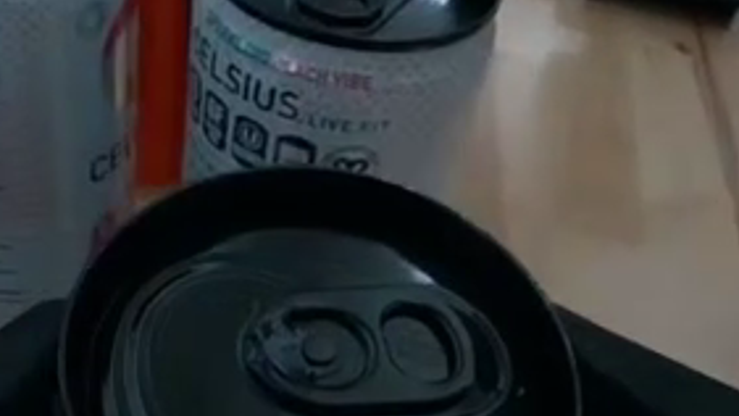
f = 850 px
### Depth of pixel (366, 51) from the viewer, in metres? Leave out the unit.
0.139

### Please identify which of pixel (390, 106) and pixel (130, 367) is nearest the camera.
pixel (130, 367)

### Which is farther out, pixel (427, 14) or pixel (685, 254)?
pixel (685, 254)

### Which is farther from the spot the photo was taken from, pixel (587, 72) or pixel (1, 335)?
pixel (587, 72)

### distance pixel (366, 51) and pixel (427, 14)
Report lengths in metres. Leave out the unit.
0.018

